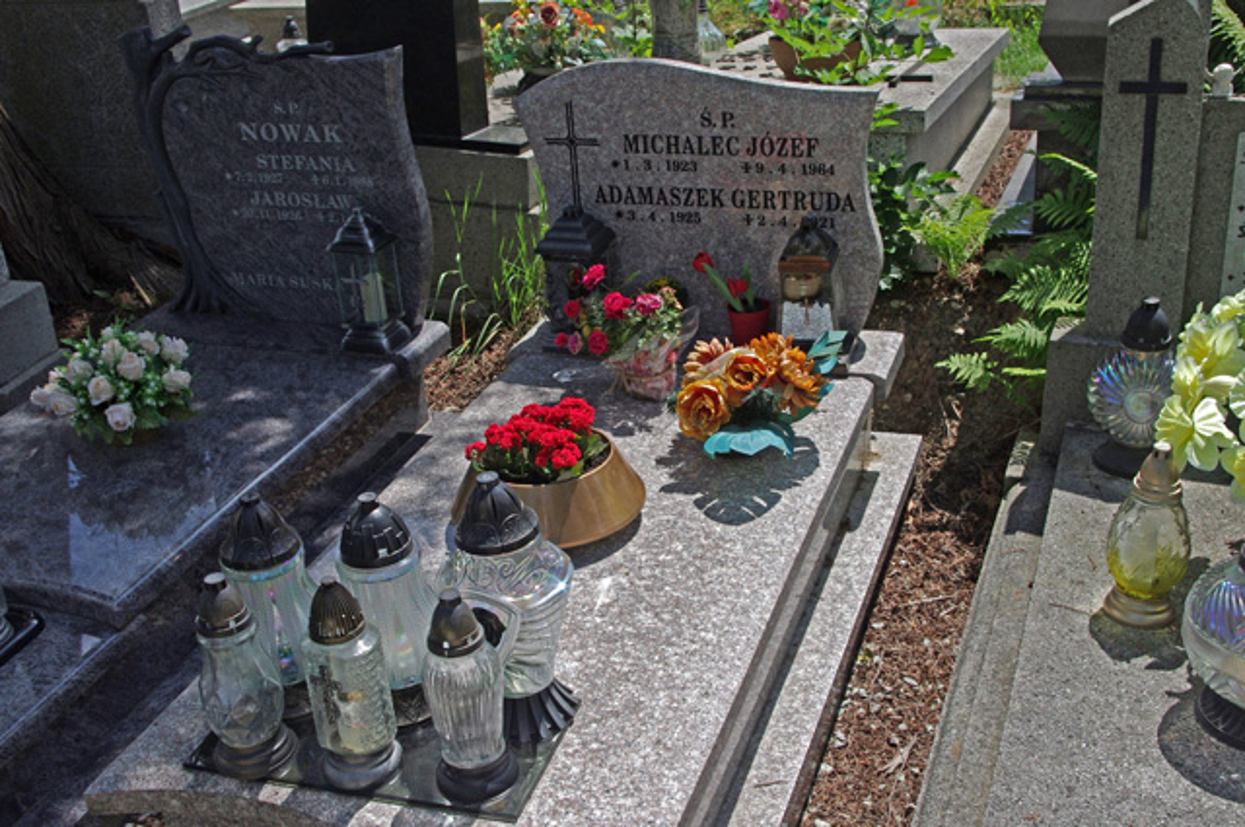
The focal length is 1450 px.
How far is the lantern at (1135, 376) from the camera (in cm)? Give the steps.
Endpoints: (1158, 298), (1102, 470)
True size ≈ 29.3 cm
Apparent size = √((1158 - 1102)² + (470 - 298)²) = 181 px
Distance from the camera = focal length × true size / apparent size = 1450 × 29.3 / 181 = 234.7 cm
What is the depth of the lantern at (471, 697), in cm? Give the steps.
Endpoints: (471, 596), (471, 804)
True size ≈ 24.4 cm
Apparent size = 804 - 596 = 208 px
Distance from the camera = focal length × true size / apparent size = 1450 × 24.4 / 208 = 170.1 cm
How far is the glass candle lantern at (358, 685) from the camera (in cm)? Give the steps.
Endpoints: (328, 579), (367, 792)
True size ≈ 28.1 cm
Apparent size = √((367 - 328)² + (792 - 579)²) = 217 px
Distance from the camera = focal length × true size / apparent size = 1450 × 28.1 / 217 = 187.8 cm
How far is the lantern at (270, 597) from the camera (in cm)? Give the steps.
Endpoints: (250, 493), (293, 688)
True size ≈ 27.8 cm
Apparent size = √((293 - 250)² + (688 - 493)²) = 200 px
Distance from the camera = focal length × true size / apparent size = 1450 × 27.8 / 200 = 201.6 cm
